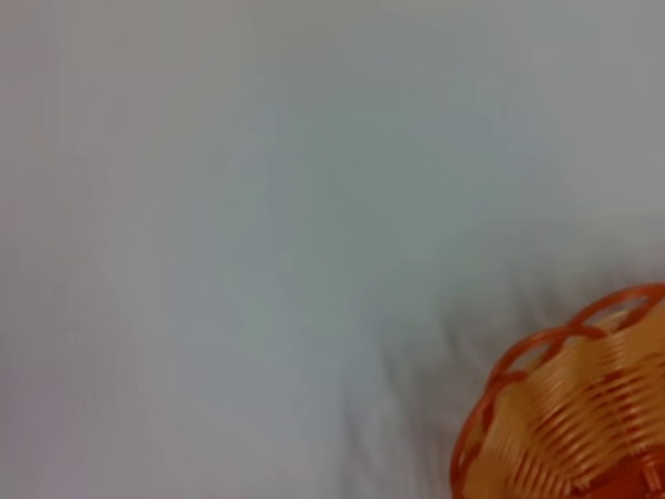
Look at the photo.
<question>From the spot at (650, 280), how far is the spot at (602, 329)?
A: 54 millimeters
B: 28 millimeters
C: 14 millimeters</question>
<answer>B</answer>
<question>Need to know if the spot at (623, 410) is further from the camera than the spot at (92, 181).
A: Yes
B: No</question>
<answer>B</answer>
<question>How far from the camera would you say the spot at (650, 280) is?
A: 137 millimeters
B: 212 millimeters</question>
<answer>B</answer>
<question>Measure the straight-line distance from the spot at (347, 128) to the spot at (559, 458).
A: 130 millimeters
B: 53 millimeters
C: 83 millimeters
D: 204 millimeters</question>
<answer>A</answer>
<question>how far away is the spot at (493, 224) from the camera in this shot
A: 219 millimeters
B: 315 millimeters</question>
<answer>A</answer>
